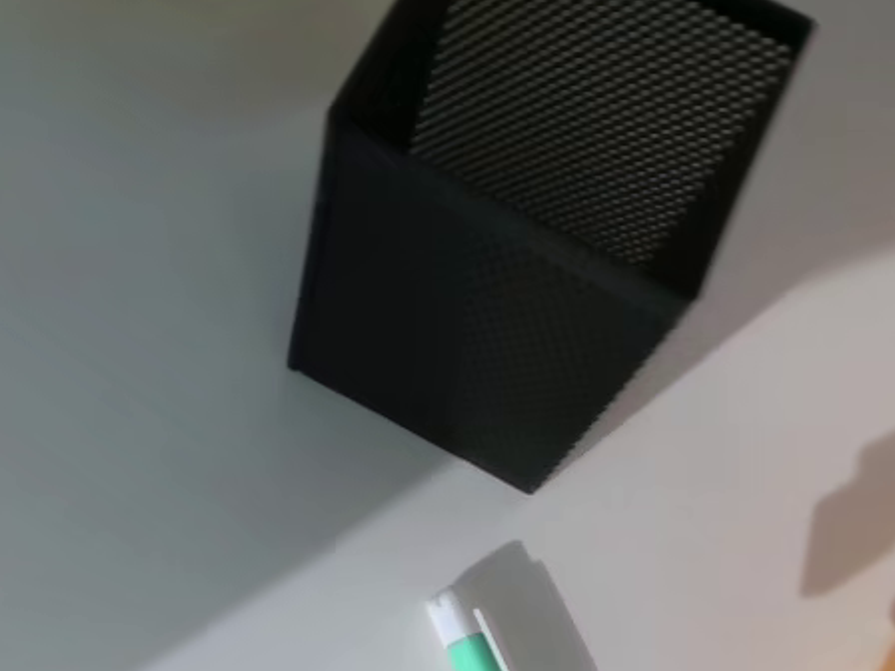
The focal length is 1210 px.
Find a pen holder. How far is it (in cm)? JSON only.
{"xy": [546, 124], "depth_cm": 28.1}
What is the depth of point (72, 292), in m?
0.31
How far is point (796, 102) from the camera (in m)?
0.37
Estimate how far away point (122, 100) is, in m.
0.34
